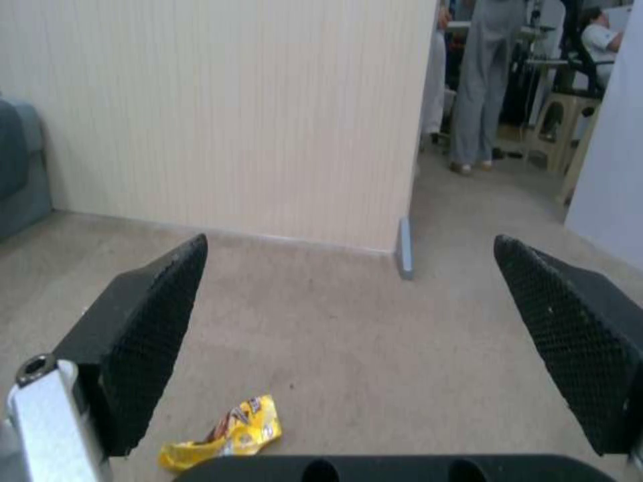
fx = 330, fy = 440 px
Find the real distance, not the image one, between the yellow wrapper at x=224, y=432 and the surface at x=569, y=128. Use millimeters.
2821 mm
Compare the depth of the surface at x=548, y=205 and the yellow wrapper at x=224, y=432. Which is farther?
The surface at x=548, y=205
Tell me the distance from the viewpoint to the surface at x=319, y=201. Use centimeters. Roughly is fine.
113 cm
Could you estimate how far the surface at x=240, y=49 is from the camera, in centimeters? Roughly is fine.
97 cm
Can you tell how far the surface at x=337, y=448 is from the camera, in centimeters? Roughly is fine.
56 cm
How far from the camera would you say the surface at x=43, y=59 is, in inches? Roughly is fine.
40 in
